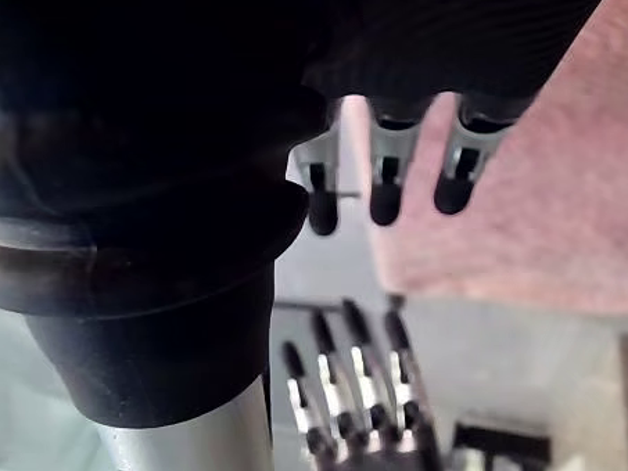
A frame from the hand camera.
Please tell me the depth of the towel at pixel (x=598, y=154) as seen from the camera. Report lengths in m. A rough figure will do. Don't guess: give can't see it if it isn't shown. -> 0.20
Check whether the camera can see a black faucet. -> no
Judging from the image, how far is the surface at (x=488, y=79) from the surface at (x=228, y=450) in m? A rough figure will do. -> 0.10
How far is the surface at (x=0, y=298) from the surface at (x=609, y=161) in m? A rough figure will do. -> 0.24
